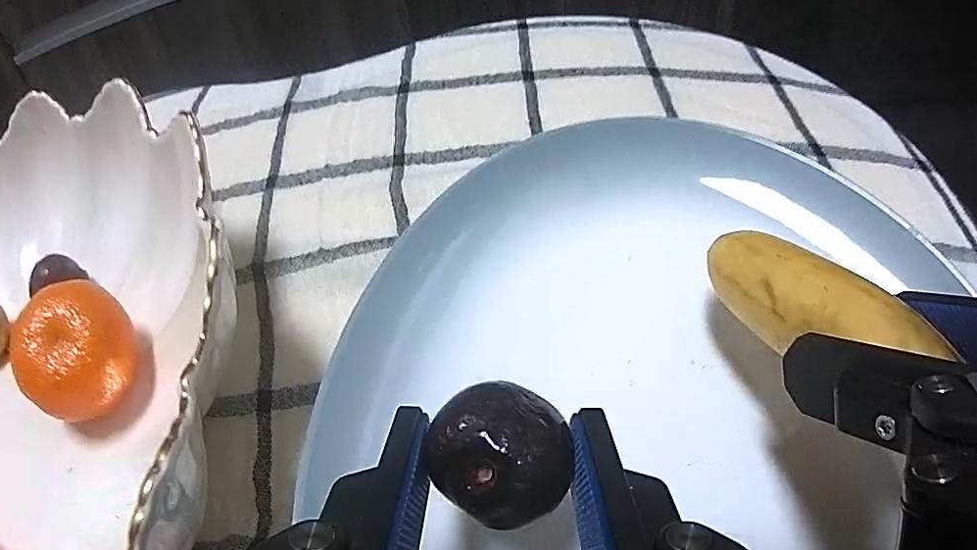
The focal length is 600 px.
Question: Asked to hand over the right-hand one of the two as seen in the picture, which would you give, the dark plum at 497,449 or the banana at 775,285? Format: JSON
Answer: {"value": "the banana"}

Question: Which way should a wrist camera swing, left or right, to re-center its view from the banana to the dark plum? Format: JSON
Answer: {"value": "left"}

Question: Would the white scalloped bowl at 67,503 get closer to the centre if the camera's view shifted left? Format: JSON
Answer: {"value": "yes"}

